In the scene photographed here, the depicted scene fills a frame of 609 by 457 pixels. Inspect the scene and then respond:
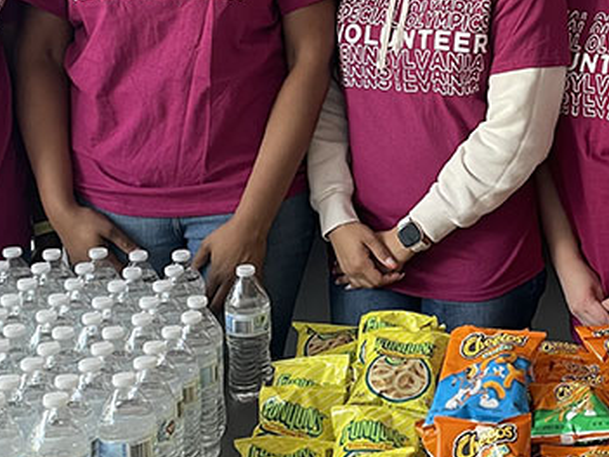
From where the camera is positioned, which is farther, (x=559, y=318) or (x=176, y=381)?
(x=559, y=318)

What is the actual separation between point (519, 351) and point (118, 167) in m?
1.03

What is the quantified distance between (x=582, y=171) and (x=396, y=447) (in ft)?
3.18

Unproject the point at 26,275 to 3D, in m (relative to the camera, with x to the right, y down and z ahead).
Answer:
(-0.49, 0.08, 2.01)

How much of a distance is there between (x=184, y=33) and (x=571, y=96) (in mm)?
844

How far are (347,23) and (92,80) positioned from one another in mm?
563

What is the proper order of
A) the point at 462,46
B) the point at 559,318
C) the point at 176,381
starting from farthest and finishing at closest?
the point at 559,318, the point at 462,46, the point at 176,381

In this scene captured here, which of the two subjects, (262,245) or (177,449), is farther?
(262,245)

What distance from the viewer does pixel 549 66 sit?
2201 mm

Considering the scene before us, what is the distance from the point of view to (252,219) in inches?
90.9

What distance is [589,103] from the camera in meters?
2.29

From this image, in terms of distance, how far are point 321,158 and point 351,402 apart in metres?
0.79

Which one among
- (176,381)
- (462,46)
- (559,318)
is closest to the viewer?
(176,381)

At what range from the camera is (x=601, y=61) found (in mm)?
2257

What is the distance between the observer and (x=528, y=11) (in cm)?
219

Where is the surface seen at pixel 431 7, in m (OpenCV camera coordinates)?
(0.27, -0.47, 2.27)

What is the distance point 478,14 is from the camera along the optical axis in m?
2.23

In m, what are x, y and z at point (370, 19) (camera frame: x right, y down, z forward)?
(0.14, -0.45, 2.32)

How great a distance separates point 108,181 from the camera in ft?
7.90

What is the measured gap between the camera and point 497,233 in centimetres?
238

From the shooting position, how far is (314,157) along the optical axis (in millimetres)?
2464

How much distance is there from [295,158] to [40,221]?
656mm
